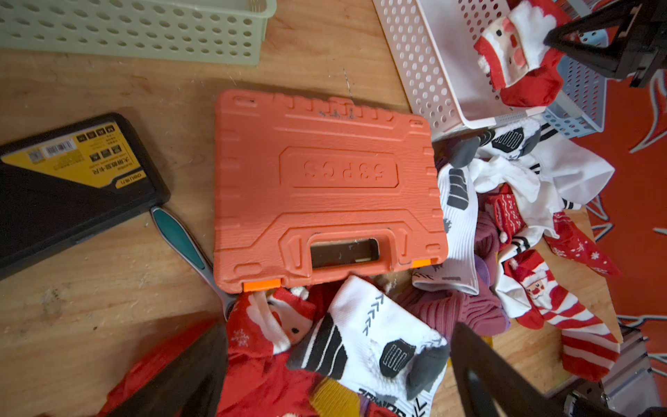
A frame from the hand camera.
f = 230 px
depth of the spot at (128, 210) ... 21.0 centimetres
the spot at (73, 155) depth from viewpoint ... 20.2 centimetres
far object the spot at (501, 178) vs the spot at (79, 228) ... The spot at (501, 178)
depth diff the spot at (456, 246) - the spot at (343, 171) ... 7.9 centimetres
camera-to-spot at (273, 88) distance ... 30.7 centimetres
